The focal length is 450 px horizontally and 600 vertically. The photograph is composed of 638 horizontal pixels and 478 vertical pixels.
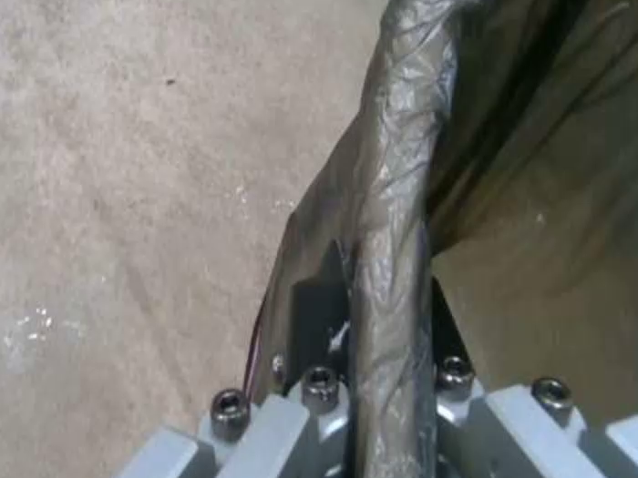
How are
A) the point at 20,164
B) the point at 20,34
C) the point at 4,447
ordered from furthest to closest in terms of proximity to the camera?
the point at 20,34, the point at 20,164, the point at 4,447

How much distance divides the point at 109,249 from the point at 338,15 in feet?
1.43

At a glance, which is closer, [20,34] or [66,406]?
[66,406]

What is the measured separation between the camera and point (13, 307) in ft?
1.26

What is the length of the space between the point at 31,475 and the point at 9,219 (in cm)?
18.3

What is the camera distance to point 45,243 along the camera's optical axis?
414mm

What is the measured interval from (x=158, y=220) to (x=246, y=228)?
96mm

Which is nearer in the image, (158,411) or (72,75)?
(158,411)

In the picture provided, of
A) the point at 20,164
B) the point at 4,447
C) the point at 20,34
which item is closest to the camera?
the point at 4,447

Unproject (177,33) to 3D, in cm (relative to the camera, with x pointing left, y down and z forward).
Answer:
(18.0, -19.5, 56.6)

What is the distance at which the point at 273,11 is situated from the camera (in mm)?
644

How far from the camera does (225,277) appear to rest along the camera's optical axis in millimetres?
472

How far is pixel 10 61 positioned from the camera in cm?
47.0

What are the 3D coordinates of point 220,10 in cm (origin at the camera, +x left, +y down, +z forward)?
(13.4, -23.0, 60.6)

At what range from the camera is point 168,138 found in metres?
0.51

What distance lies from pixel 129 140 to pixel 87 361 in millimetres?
191

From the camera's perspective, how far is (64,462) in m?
0.35

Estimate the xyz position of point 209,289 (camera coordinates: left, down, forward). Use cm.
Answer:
(11.5, 4.0, 46.0)

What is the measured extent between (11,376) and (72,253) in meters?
0.10

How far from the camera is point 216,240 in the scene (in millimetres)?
484

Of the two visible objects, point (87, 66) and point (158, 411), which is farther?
point (87, 66)

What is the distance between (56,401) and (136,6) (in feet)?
1.23

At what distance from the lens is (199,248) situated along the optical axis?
472 mm
